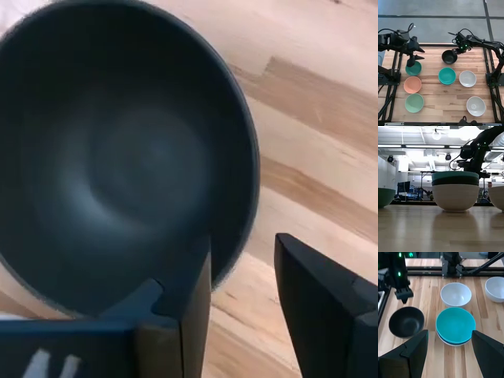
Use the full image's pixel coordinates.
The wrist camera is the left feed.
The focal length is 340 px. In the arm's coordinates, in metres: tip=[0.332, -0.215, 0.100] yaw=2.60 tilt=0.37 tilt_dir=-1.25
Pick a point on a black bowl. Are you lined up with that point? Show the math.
Black bowl: pixel (108, 157)
Spot straight below the gripper: (279, 200)
Offset right in the image ~ -0.100 m
Offset up in the image ~ 0.026 m
Image right, in the arm's axes = (cos(yaw), sin(yaw)) = (cos(2.60), sin(2.60)) = (-0.857, 0.516)
Image up, in the arm's axes = (-sin(yaw), cos(yaw)) = (-0.516, -0.857)
Move = offset right * image right + offset up * image up = -0.100 * (-0.857, 0.516) + 0.026 * (-0.516, -0.857) = (0.072, -0.074) m
Target = tip + move = (0.332, -0.215) + (0.072, -0.074) = (0.404, -0.289) m
Length of the move = sqrt(0.072**2 + (-0.074)**2) = 0.103 m
Lined up (within 0.02 m)? 0.103 >= 0.02, so no
